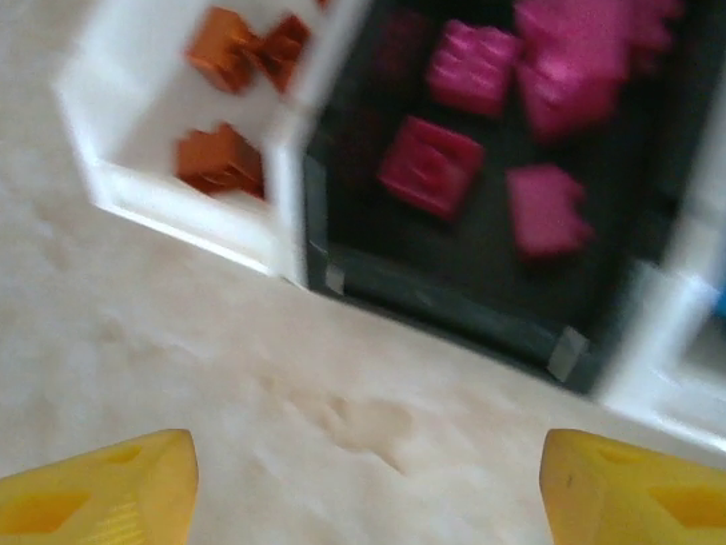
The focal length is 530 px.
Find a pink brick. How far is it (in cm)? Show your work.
Position in the image: (474, 59)
Edge pixels: (460, 108), (483, 29)
Apparent size = sqrt((483 - 460)**2 + (108 - 29)**2) = 82 px
Actual size ~ 3.6 cm
Depth = focal length * actual size / apparent size = 530 * 3.6 / 82 = 23.3 cm
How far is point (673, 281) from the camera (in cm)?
14.2
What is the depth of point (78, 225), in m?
0.30
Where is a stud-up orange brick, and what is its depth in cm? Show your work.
Position in the image: (275, 52)
Edge pixels: (266, 75), (294, 15)
Apparent size = sqrt((294 - 266)**2 + (75 - 15)**2) = 66 px
Actual size ~ 3.3 cm
Depth = focal length * actual size / apparent size = 530 * 3.3 / 66 = 26.5 cm
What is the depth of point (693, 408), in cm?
16.4
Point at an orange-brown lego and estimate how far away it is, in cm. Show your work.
Position in the image: (224, 38)
Edge pixels: (210, 82), (242, 22)
Apparent size = sqrt((242 - 210)**2 + (82 - 22)**2) = 68 px
Actual size ~ 3.5 cm
Depth = focal length * actual size / apparent size = 530 * 3.5 / 68 = 27.3 cm
